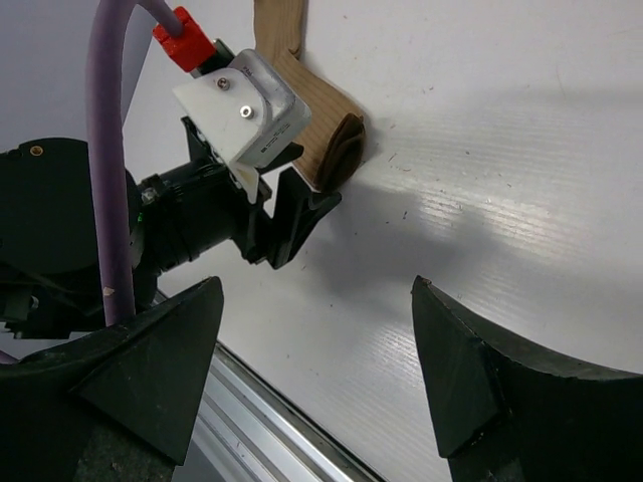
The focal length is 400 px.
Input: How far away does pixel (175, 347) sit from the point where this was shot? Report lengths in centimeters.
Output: 10.5 centimeters.
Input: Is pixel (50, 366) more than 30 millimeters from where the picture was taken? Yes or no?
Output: Yes.
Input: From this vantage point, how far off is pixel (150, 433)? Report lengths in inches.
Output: 3.6 inches.
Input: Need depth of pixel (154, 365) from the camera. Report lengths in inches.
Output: 3.7 inches.
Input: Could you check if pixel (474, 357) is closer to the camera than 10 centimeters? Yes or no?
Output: Yes.
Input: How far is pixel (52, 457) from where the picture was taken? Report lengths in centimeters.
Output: 6.4 centimeters.
